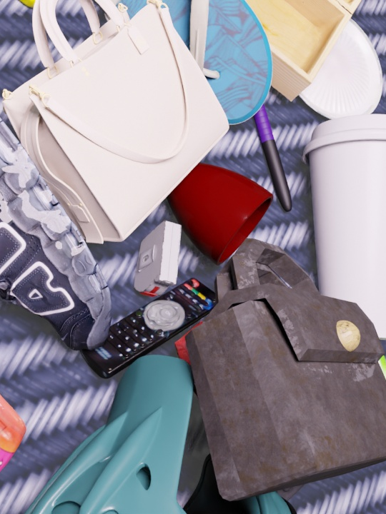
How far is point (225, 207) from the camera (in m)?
0.61
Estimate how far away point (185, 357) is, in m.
0.59
